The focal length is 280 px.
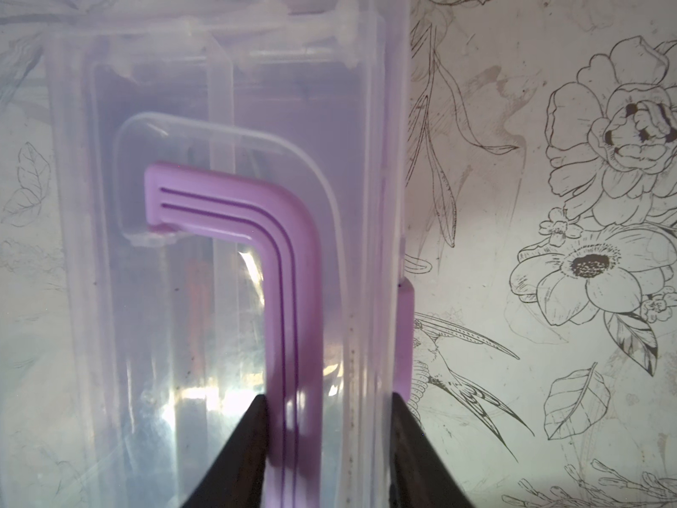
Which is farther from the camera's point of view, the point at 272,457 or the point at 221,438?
the point at 221,438

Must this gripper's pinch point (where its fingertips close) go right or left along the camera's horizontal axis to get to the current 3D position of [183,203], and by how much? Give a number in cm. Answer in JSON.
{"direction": "left", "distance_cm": 4.2}

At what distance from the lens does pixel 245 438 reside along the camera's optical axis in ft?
0.244

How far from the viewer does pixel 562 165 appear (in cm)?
19.0

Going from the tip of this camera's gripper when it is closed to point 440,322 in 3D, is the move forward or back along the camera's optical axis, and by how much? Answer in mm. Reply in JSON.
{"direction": "forward", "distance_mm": 112}

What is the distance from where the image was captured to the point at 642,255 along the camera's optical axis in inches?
7.64

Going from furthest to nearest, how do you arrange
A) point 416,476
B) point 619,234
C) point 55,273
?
point 55,273, point 619,234, point 416,476

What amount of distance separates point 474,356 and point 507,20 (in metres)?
0.207

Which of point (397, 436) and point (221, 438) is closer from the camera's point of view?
point (397, 436)

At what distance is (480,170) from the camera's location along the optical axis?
19.4 centimetres

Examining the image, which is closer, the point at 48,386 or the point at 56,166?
the point at 56,166

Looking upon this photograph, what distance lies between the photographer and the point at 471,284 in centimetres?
20.3

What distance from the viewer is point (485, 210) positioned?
0.197m

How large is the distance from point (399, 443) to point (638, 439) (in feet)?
0.794

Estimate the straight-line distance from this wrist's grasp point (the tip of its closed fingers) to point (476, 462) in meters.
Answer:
0.189

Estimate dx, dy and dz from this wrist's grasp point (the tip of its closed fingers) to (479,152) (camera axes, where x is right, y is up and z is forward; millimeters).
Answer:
(96, 112, 96)

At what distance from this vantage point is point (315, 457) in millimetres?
90

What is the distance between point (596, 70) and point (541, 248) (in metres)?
0.107

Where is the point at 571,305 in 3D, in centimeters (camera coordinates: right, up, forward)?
(15.7, -3.2, 20.1)

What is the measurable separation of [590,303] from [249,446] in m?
0.231

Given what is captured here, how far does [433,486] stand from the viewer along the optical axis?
2.47 inches

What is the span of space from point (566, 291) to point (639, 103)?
11.6 centimetres

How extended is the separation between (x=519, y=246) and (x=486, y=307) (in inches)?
1.74

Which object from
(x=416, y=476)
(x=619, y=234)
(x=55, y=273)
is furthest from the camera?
(x=55, y=273)

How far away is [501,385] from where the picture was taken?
8.30 inches

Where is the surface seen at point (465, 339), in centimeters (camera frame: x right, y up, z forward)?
(9.0, -5.6, 20.8)

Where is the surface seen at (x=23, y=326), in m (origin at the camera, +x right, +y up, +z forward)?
(-0.267, -0.057, 0.230)
